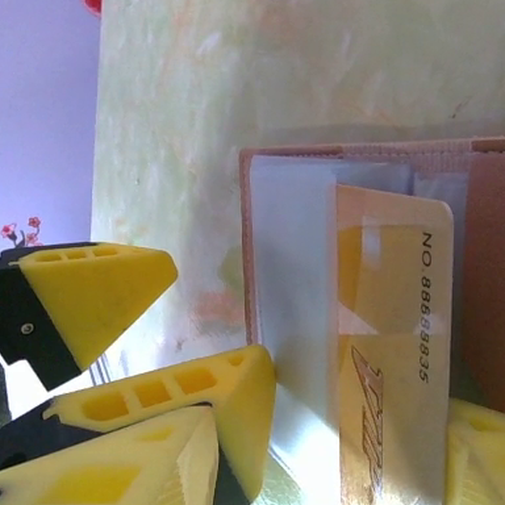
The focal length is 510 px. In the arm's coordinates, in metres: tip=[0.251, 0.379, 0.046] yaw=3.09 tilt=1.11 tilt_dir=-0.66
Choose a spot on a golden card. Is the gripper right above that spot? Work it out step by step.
Golden card: at (393, 358)
Going straight down, the gripper lands at: (379, 415)
Gap right in the picture ≈ 0.006 m
Gap up in the picture ≈ 0.012 m
Picture right, in the arm's axes = (cos(yaw), sin(yaw)) = (cos(3.09), sin(3.09)) = (-0.999, 0.052)
Picture up, in the arm's axes = (-sin(yaw), cos(yaw)) = (-0.052, -0.999)
Move = gap right · picture right + gap up · picture up = 0.006 · (-0.999, 0.052) + 0.012 · (-0.052, -0.999) = (-0.007, -0.012) m
New position = tip + move = (0.251, 0.379) + (-0.007, -0.012) = (0.244, 0.367) m
Length of the move = √((-0.007)² + (-0.012)²) = 0.014 m
Lined up (within 0.02 m)? 0.014 < 0.02, so yes
